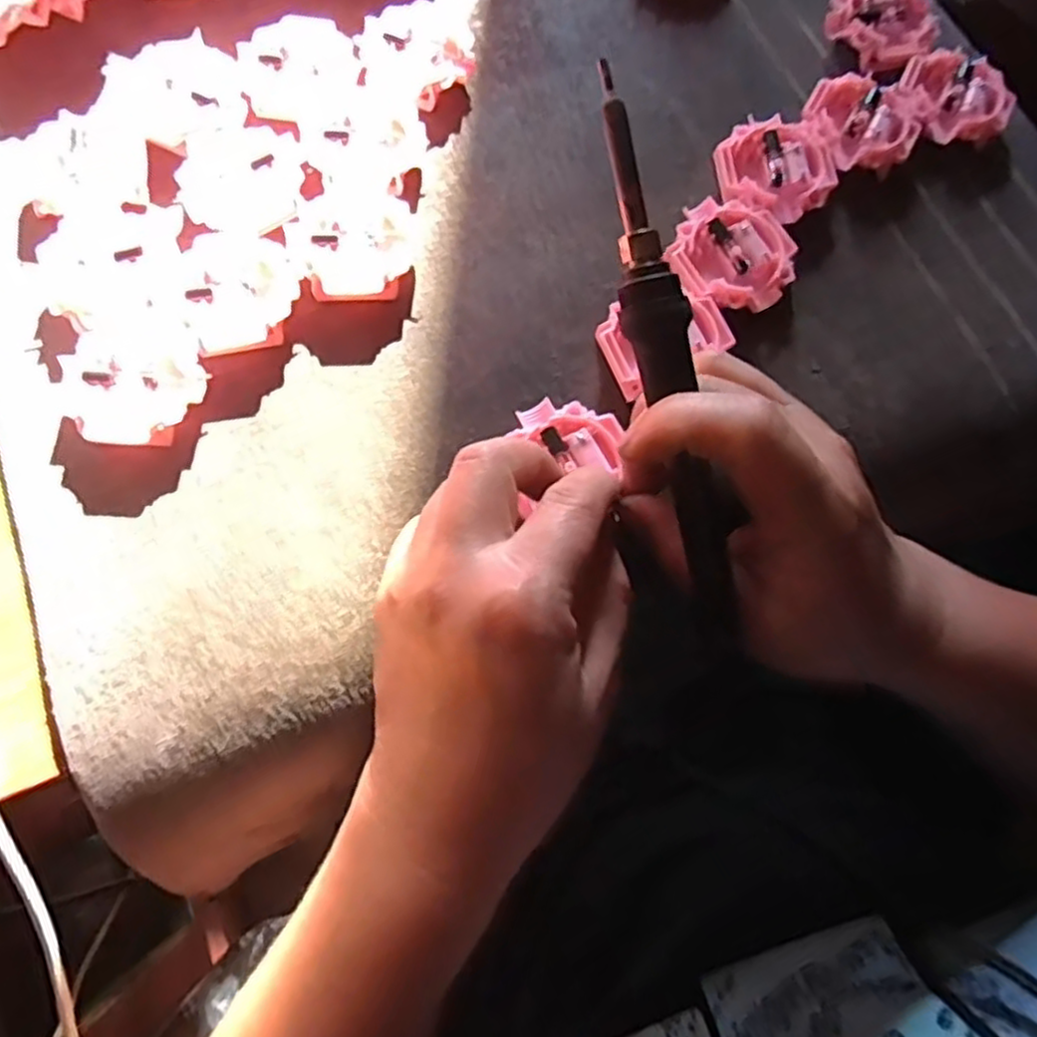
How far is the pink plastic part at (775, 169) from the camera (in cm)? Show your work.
Edge pixels: (715, 169), (836, 170)
True size ≈ 5.7 cm
Size in pixels = sqrt((836 - 715)^2 + (170 - 169)^2) = 121 px
Focal length ≈ 730 px
Distance = focal length * true size / size in pixels = 730 * 5.7 / 121 = 34.4 cm
